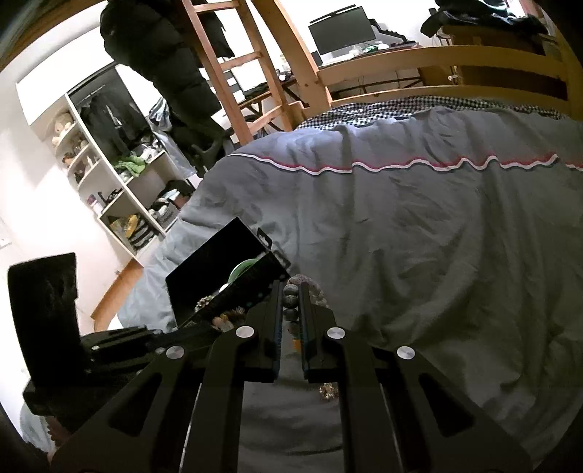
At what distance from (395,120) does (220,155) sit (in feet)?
4.210

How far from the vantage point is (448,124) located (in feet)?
1.136

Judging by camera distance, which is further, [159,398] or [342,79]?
[342,79]

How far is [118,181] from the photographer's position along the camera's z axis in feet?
5.215

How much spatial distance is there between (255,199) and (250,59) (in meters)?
0.653

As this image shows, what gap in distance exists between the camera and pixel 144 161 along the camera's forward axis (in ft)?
5.776

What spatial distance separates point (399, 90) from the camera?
1.976 feet

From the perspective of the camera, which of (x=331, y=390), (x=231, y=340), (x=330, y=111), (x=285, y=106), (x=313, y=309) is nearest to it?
(x=231, y=340)

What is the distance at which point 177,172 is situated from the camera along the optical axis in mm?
2153

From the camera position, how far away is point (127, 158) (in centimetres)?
168.9

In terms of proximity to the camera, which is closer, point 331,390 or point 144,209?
point 331,390

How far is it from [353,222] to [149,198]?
2597mm

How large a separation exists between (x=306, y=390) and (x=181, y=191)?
243.1 cm

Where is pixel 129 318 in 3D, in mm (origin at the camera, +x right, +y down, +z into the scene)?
(-337, 173, 357)

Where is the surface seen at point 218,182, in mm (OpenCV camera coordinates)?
(-154, -113, 451)

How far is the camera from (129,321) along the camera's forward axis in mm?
353

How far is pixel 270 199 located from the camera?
1.457ft
